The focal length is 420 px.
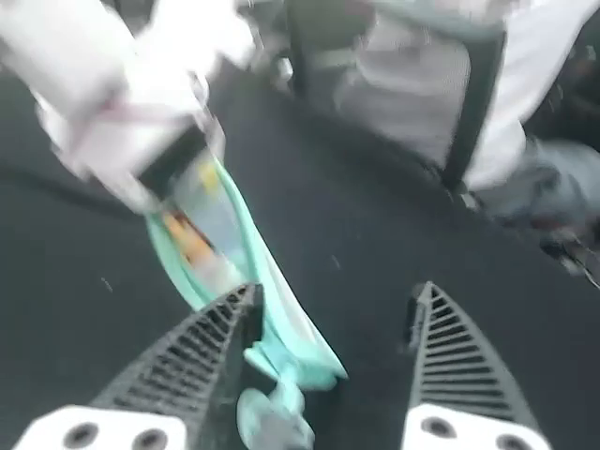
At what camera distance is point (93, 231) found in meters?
0.392

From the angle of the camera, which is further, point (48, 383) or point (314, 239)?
point (314, 239)

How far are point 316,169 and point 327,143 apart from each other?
5.0 cm

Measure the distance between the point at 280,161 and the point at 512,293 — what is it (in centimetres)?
27.7

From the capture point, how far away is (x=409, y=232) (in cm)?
44.8

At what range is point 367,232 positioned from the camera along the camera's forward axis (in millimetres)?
440

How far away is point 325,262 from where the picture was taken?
0.407 metres

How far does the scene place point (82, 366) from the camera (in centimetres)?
31.5

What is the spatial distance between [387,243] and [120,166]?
320 mm

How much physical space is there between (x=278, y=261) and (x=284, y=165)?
0.439 ft

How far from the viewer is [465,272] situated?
1.390 ft

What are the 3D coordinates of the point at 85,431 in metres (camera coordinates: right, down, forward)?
(-0.036, 0.037, 0.074)

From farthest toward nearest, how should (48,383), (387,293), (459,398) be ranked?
(387,293), (48,383), (459,398)

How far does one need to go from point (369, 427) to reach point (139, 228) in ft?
0.864

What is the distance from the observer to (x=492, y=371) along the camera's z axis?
0.296 ft

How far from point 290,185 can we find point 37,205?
9.75 inches

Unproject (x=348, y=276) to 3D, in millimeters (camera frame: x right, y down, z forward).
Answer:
(51, 54, 400)

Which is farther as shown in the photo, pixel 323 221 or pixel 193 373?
pixel 323 221

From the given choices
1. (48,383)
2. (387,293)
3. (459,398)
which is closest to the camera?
(459,398)

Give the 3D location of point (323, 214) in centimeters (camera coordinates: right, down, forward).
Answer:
(3.1, -0.5, 44.7)

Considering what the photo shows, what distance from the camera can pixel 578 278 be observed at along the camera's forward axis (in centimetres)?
43.9

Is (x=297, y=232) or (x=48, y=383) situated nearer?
(x=48, y=383)

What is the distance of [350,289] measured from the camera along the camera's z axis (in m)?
0.391
